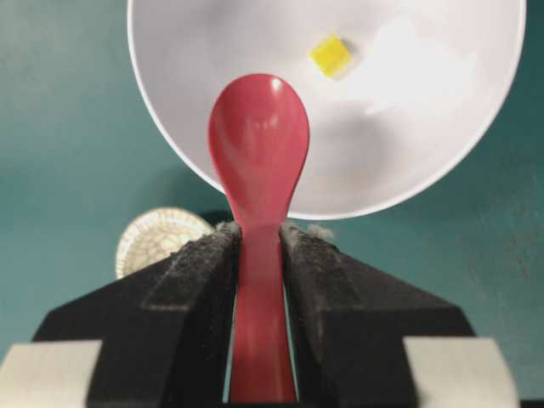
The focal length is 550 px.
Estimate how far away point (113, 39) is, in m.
0.28
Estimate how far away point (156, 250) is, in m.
0.30
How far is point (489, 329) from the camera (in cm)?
29.9
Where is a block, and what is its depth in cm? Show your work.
Position in the image: (330, 54)
Edges: (320, 42), (342, 69)
Apparent size = sqrt((342 - 320)^2 + (69 - 42)^2) = 35 px
Actual size: about 1.7 cm
Depth = focal length * actual size / apparent size = 550 * 1.7 / 35 = 26.7 cm
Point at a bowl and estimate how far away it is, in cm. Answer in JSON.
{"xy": [424, 127], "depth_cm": 25.3}
